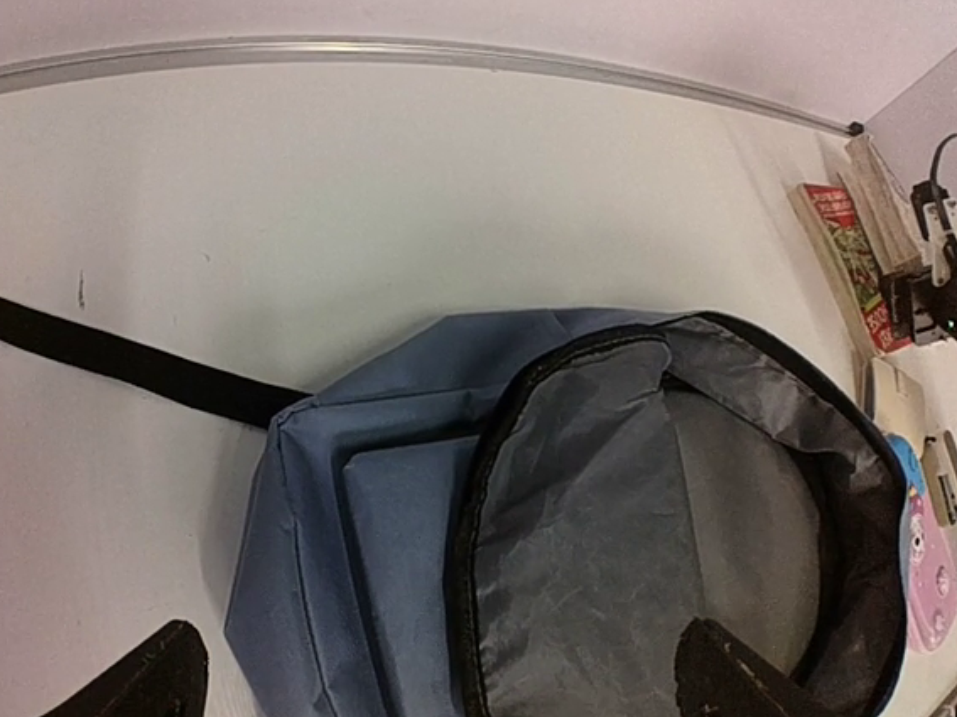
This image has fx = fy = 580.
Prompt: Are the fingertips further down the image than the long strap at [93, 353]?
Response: yes

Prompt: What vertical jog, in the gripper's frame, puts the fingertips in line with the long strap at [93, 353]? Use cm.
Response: 3.2 centimeters down

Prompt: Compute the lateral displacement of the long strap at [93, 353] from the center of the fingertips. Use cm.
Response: 20.6 centimeters to the left

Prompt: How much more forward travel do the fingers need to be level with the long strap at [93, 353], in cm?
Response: 20.1 centimeters

